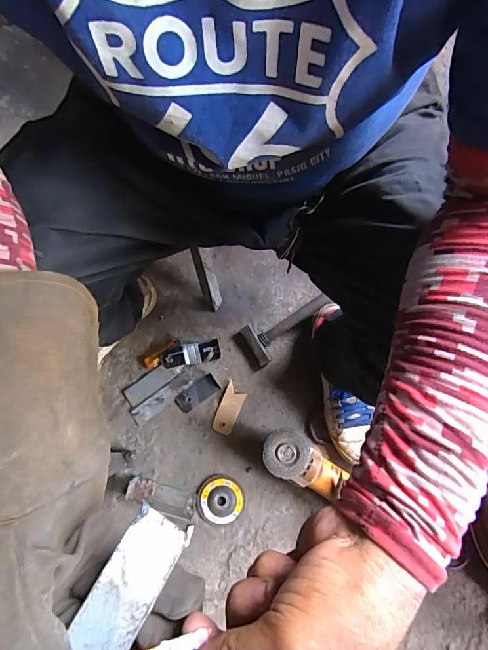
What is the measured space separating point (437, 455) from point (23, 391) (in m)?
0.225

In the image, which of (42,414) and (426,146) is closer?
(42,414)

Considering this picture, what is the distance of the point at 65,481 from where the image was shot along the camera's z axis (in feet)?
0.762

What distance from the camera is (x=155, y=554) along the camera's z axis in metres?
0.230

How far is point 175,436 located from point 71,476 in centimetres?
53.0

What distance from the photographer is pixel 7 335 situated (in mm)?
228

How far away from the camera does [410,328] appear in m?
0.243

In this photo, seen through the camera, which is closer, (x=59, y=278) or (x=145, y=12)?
(x=145, y=12)

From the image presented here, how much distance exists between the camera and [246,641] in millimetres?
187

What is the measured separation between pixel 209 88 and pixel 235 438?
625mm

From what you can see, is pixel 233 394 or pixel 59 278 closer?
pixel 59 278

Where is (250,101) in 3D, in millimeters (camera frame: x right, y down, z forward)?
(4, -132, 236)

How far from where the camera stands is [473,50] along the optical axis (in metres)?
0.196

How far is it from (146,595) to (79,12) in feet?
0.991

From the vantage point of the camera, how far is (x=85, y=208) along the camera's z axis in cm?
35.5

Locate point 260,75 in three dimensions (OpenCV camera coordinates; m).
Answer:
(0.009, -0.140, 0.223)

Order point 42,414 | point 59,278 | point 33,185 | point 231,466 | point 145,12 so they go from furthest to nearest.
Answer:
1. point 231,466
2. point 33,185
3. point 59,278
4. point 42,414
5. point 145,12

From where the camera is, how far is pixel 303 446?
649mm

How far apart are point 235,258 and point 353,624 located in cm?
70.4

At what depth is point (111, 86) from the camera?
23.1 cm

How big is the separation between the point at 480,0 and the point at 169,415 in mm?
708

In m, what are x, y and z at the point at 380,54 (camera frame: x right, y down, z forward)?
(0.066, -0.132, 0.195)

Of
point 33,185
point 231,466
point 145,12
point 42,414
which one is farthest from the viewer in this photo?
point 231,466
